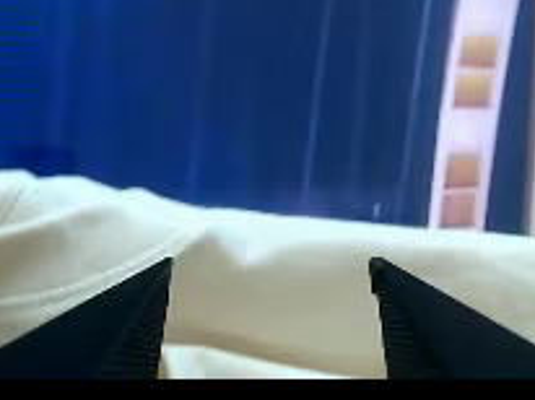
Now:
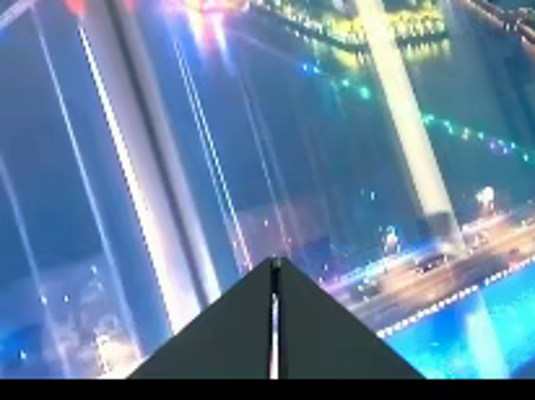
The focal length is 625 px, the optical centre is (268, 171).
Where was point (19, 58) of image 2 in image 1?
out of view
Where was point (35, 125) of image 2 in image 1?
out of view
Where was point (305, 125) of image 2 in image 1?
out of view
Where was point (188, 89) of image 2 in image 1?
out of view
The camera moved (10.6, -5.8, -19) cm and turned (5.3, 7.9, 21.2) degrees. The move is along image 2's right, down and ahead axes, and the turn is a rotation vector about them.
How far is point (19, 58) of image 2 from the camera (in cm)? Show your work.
Match in image 1: out of view, so can't triangulate
Estimated depth ≈ 45.5 cm
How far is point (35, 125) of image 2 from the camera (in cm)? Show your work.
Match in image 1: out of view, so can't triangulate
Estimated depth ≈ 44.7 cm
